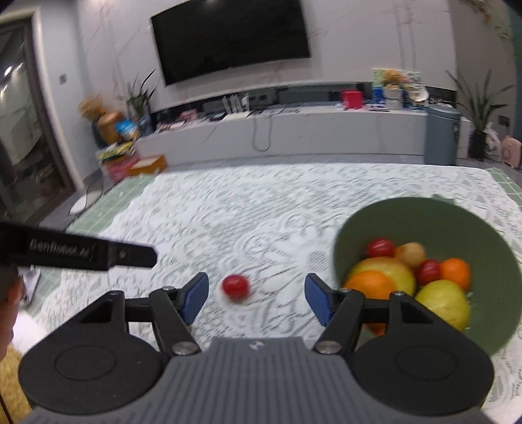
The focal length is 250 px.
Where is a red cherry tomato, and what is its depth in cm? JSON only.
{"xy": [234, 286], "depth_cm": 26.8}
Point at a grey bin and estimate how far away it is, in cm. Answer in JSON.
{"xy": [443, 125], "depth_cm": 109.4}
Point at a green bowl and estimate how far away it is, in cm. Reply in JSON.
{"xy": [448, 231], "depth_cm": 22.1}
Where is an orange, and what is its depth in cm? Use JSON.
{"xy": [453, 270], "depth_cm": 18.8}
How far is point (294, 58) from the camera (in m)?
1.467
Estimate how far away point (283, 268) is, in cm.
30.3
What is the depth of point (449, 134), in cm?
109.0
